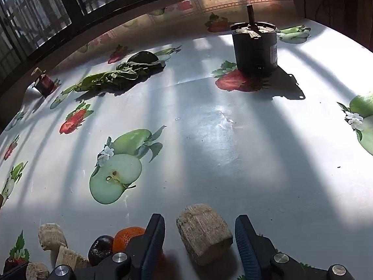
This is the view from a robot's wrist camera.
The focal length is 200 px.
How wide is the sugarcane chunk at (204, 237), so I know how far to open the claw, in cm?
about 2.7 cm
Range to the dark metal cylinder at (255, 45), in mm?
about 198 mm
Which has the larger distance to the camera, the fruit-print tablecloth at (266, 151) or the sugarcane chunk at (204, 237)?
the fruit-print tablecloth
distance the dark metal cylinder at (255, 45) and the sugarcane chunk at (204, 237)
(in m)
about 0.212 m
